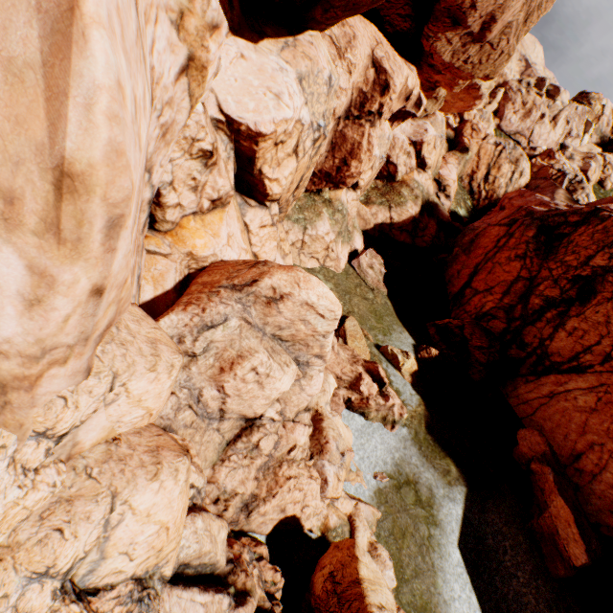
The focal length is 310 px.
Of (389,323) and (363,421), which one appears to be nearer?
(363,421)

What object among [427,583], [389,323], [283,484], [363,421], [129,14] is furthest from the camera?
[389,323]

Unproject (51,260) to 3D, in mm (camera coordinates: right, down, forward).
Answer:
(-1980, -360, 2377)

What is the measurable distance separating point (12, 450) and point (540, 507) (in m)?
17.9

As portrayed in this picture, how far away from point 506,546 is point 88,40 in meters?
18.3

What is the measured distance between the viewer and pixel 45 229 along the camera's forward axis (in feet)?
7.63

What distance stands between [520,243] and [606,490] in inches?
591

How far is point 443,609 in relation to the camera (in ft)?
33.3

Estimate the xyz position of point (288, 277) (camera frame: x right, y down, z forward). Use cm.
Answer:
(-49, -81, 853)

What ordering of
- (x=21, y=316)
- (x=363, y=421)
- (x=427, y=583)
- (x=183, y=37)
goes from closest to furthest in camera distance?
(x=21, y=316), (x=183, y=37), (x=427, y=583), (x=363, y=421)

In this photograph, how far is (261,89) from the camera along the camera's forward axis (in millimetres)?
9141

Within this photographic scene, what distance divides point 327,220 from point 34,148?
712 inches

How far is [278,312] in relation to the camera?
8.40 m

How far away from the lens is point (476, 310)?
72.3 ft

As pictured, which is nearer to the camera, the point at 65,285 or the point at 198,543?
the point at 65,285

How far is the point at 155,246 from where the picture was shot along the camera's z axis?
29.5 feet

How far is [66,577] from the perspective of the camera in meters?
3.14

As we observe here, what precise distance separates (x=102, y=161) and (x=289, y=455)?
9.42 meters

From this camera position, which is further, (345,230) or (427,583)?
(345,230)

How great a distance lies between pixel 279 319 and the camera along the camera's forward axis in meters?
8.59

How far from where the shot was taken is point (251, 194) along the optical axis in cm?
1141

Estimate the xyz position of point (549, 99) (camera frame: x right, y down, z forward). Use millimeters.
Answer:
(39684, -33892, 50094)

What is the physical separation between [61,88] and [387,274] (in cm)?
2373
